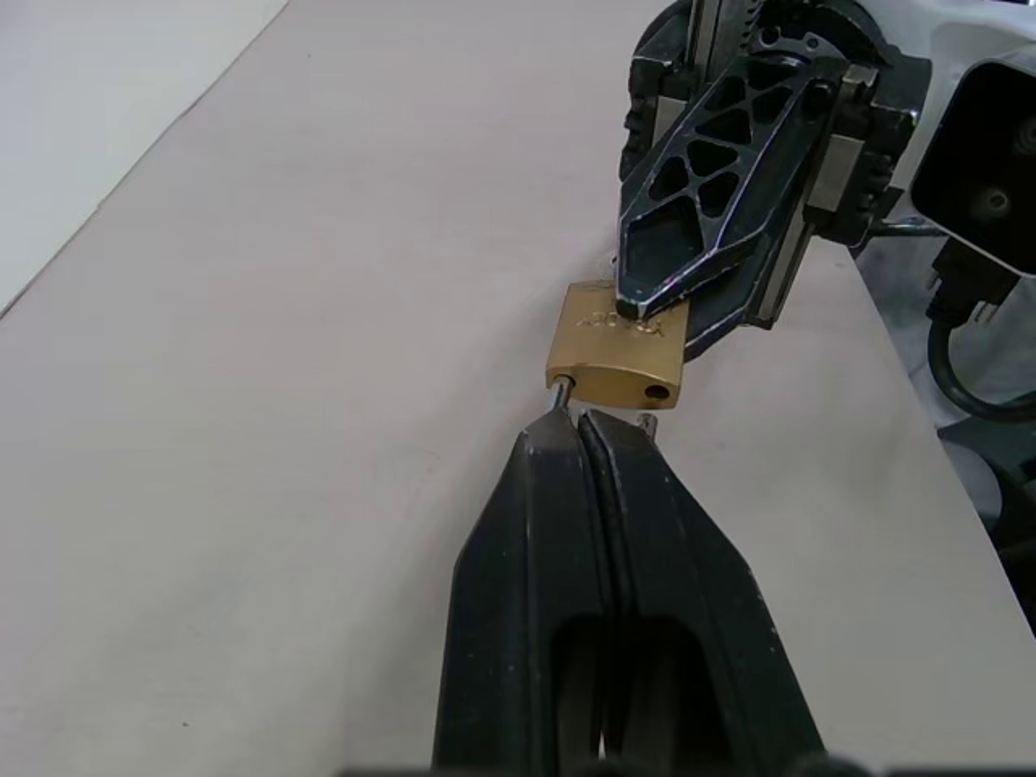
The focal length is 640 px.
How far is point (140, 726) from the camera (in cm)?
15.3
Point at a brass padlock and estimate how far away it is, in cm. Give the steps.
Pixel: (615, 343)
Opposite edges: (556, 331), (683, 363)
Span in the image = √((683 - 556)² + (363 - 331)²) = 131 px
Actual span ≈ 2.3 cm
Distance from the camera = focal length × actual span / span in the image = 640 × 2.3 / 131 = 11.2 cm
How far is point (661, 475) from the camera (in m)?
0.074
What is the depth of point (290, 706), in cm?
16.0
